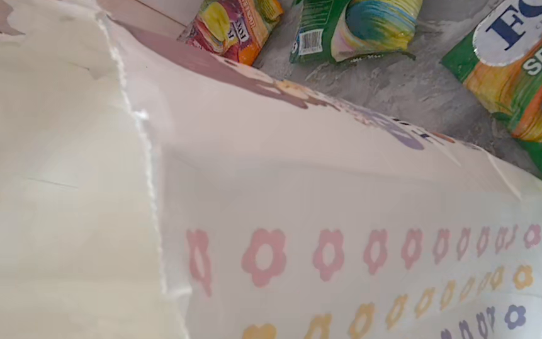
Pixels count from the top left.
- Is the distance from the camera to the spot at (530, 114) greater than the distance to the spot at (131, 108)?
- Yes
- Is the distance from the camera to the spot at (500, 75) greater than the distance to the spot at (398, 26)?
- No
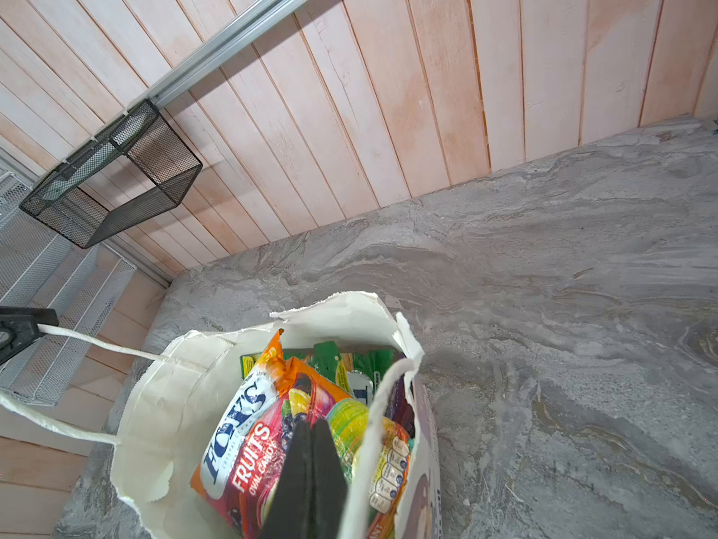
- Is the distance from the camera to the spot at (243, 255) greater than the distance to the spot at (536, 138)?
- Yes
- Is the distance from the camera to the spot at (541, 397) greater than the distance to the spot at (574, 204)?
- No
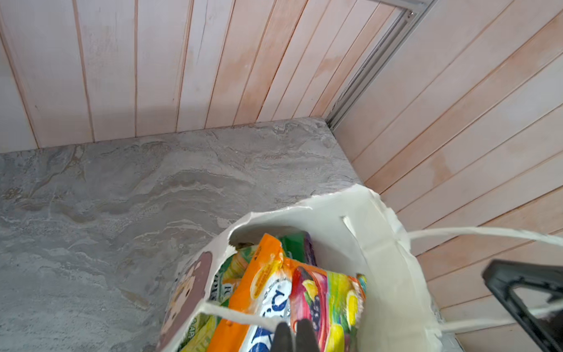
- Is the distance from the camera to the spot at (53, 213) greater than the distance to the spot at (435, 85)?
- No
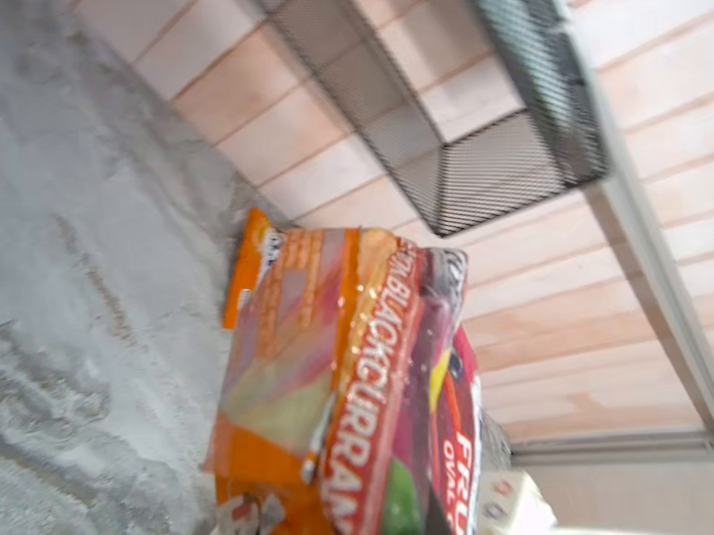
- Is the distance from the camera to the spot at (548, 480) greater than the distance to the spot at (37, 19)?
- Yes
